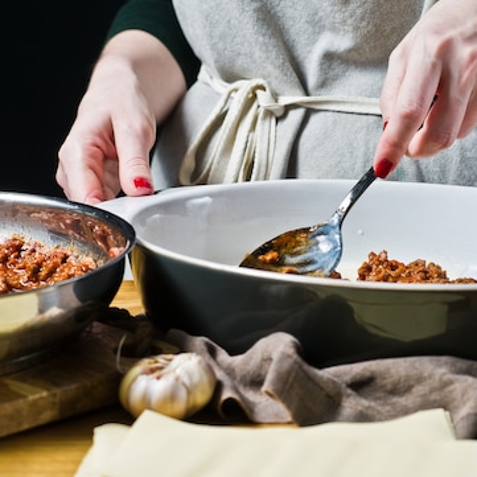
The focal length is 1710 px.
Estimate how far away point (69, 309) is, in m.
0.932
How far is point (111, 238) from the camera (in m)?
1.036
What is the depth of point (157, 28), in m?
1.429
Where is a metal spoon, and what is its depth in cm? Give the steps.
Location: (308, 242)
Opposite edges: (254, 268), (374, 179)
Size in pixels = √((374 - 254)² + (268 - 179)²) = 149 px
True size ≈ 9.9 cm
Distance = focal length · true size / size in pixels = 1710 · 9.9 / 149 = 113.6 cm
